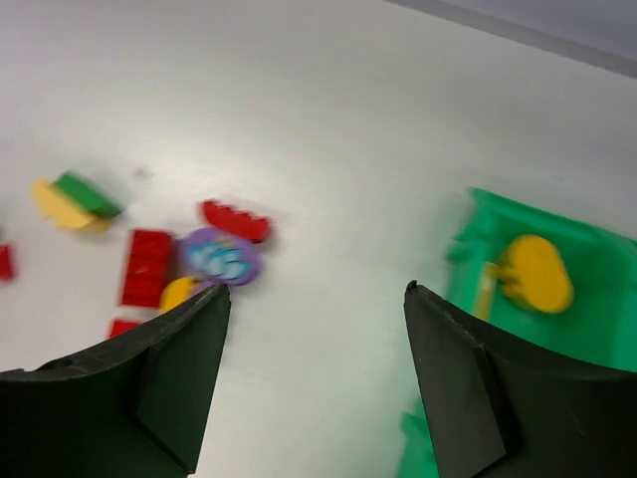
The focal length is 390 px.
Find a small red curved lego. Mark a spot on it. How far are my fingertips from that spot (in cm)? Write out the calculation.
Where the fingertips would meet: pixel (315, 292), depth ≈ 14.9 cm
Small red curved lego: pixel (244, 224), depth ≈ 32.5 cm
Ahead = object depth - fingertip depth = 32.5 - 14.9 = 17.6 cm
Right of the fingertips ≈ -5.8 cm
Down from the fingertips ≈ -3.1 cm
Total distance = √(ahead² + right² + down²) = √(17.6² + (-5.8)² + (-3.1)²) = 18.8 cm
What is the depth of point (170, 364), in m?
0.093
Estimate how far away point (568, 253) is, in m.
0.328
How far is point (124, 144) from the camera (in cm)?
36.8
